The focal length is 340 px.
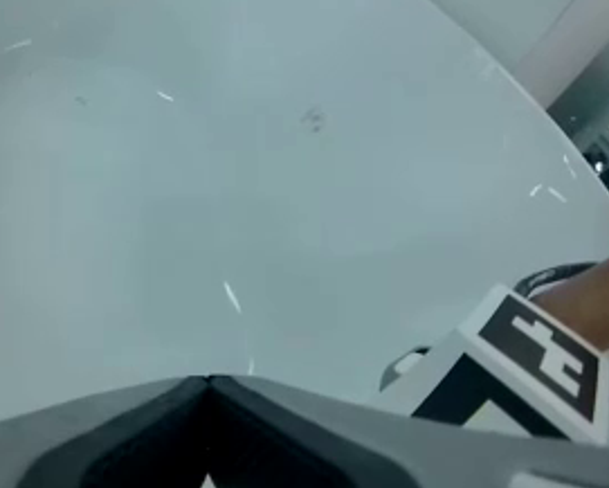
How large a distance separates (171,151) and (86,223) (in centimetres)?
21.3

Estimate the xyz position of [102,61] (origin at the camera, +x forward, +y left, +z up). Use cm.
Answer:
(54.9, 39.7, 37.8)

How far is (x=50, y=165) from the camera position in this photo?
0.378m

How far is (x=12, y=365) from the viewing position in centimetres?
23.8

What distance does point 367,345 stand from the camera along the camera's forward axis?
35.7cm

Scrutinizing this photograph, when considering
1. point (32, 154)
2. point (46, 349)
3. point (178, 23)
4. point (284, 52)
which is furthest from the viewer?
point (178, 23)

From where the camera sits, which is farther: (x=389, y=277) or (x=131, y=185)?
(x=131, y=185)

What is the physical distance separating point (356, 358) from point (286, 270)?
136 millimetres

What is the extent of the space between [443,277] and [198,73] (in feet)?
1.837

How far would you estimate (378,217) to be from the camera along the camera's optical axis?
15.07 inches

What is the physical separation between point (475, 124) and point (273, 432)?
13.59 inches

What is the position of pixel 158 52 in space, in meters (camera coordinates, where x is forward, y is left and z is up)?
(0.595, 0.289, 0.404)

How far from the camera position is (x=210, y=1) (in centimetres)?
56.3

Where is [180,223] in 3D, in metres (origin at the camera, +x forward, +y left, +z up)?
(0.457, 0.174, 0.028)

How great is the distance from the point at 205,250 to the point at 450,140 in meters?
0.330

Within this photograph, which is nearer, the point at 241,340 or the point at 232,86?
the point at 241,340

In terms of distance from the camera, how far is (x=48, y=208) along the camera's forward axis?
34.6 cm

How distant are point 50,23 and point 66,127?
10.56 inches

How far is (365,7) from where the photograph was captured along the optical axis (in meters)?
0.416

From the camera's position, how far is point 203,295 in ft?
1.364

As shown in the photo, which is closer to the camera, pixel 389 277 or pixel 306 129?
pixel 389 277

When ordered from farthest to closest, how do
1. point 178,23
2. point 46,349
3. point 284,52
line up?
1. point 178,23
2. point 284,52
3. point 46,349

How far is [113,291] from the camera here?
0.349 m
